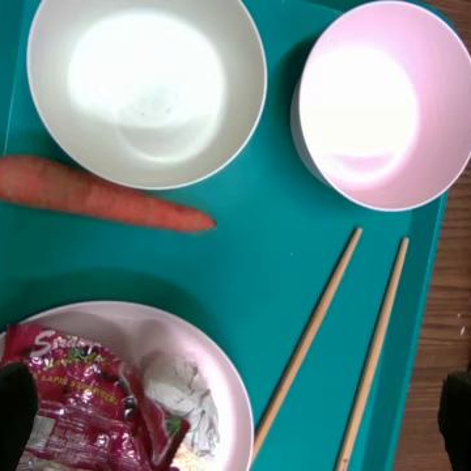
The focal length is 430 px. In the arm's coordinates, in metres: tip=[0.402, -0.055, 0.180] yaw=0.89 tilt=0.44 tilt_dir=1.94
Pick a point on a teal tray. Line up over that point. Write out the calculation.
Teal tray: at (236, 276)
Spot straight below the gripper: (171, 267)
Offset right in the image ≈ 0.042 m
Offset up in the image ≈ -0.007 m
Image right, in the arm's axes = (cos(yaw), sin(yaw)) = (cos(0.89), sin(0.89)) = (0.629, 0.777)
Image up, in the arm's axes = (-sin(yaw), cos(yaw)) = (-0.777, 0.629)
Move = offset right · image right + offset up · image up = 0.042 · (0.629, 0.777) + (-0.007) · (-0.777, 0.629) = (0.032, 0.028) m
New position = tip + move = (0.402, -0.055) + (0.032, 0.028) = (0.434, -0.027) m
Distance to move = √(0.032² + 0.028²) = 0.043 m
Lined up to begin with (within 0.02 m)? 0.043 ≥ 0.02, so no
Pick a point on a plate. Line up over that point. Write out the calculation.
Plate: at (138, 329)
Spot straight below the gripper: (171, 267)
Offset right in the image ≈ -0.021 m
Offset up in the image ≈ -0.035 m
Image right, in the arm's axes = (cos(yaw), sin(yaw)) = (cos(0.89), sin(0.89)) = (0.629, 0.777)
Image up, in the arm's axes = (-sin(yaw), cos(yaw)) = (-0.777, 0.629)
Move = offset right · image right + offset up · image up = -0.021 · (0.629, 0.777) + (-0.035) · (-0.777, 0.629) = (0.014, -0.038) m
New position = tip + move = (0.402, -0.055) + (0.014, -0.038) = (0.416, -0.093) m
Distance to move = √(0.014² + (-0.038)²) = 0.040 m
Lined up to begin with (within 0.02 m)? 0.040 ≥ 0.02, so no
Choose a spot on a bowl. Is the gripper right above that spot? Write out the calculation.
Bowl: at (147, 67)
Spot straight below the gripper: (171, 267)
Offset right in the image ≈ -0.016 m
Offset up in the image ≈ 0.120 m
Image right, in the arm's axes = (cos(yaw), sin(yaw)) = (cos(0.89), sin(0.89)) = (0.629, 0.777)
Image up, in the arm's axes = (-sin(yaw), cos(yaw)) = (-0.777, 0.629)
Move = offset right · image right + offset up · image up = -0.016 · (0.629, 0.777) + 0.120 · (-0.777, 0.629) = (-0.103, 0.063) m
New position = tip + move = (0.402, -0.055) + (-0.103, 0.063) = (0.299, 0.008) m
Distance to move = √((-0.103)² + 0.063²) = 0.121 m
Lined up (within 0.02 m)? 0.121 ≥ 0.02, so no
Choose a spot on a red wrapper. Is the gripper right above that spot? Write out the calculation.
Red wrapper: at (102, 431)
Spot straight below the gripper: (171, 267)
Offset right in the image ≈ -0.042 m
Offset up in the image ≈ -0.091 m
Image right, in the arm's axes = (cos(yaw), sin(yaw)) = (cos(0.89), sin(0.89)) = (0.629, 0.777)
Image up, in the arm's axes = (-sin(yaw), cos(yaw)) = (-0.777, 0.629)
Move = offset right · image right + offset up · image up = -0.042 · (0.629, 0.777) + (-0.091) · (-0.777, 0.629) = (0.044, -0.090) m
New position = tip + move = (0.402, -0.055) + (0.044, -0.090) = (0.446, -0.145) m
Distance to move = √(0.044² + (-0.090)²) = 0.100 m
Lined up (within 0.02 m)? 0.100 ≥ 0.02, so no
